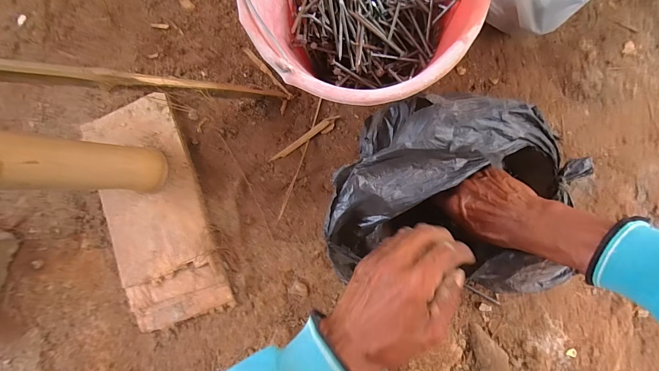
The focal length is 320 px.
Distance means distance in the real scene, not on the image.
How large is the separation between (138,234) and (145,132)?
0.16m

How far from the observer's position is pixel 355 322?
25.9cm

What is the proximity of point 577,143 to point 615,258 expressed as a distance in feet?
0.70

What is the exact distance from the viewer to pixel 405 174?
0.893 feet

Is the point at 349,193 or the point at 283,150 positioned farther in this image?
the point at 283,150

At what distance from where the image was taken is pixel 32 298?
21.93 inches

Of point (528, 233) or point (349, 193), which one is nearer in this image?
point (349, 193)

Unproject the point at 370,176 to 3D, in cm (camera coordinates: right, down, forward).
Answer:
(3.5, -0.7, 26.8)

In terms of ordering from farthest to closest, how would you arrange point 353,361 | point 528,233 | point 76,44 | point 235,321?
point 76,44
point 235,321
point 528,233
point 353,361

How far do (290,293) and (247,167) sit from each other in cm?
19.9

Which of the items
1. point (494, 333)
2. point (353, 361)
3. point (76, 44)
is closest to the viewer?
point (353, 361)

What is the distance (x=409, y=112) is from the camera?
1.193ft

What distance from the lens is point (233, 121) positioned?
49.5 cm

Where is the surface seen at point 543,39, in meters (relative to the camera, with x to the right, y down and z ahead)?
(0.282, -0.192, 0.408)

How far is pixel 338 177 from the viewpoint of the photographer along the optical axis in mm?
274

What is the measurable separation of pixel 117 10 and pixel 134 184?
1.014 feet

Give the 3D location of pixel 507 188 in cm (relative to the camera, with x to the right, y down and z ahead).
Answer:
(19.2, 0.3, 33.7)

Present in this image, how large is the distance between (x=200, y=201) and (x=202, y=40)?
0.25 metres

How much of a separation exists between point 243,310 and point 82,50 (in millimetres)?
508

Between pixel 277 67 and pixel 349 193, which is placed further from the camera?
pixel 277 67

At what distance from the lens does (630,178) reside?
0.39 meters

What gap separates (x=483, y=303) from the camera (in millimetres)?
416

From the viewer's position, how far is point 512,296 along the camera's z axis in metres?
0.41
